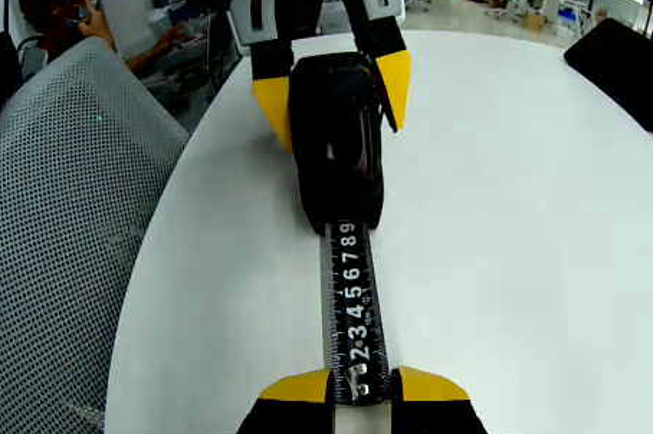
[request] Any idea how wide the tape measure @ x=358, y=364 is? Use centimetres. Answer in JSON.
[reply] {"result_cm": 2.3}
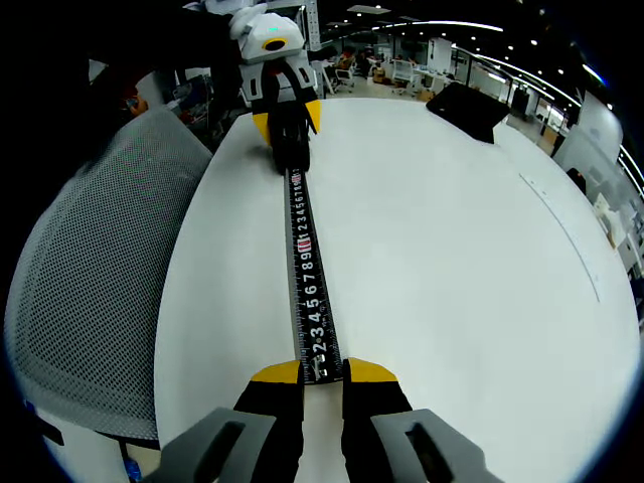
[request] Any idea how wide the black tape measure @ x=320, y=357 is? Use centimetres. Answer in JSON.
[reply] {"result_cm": 2.4}
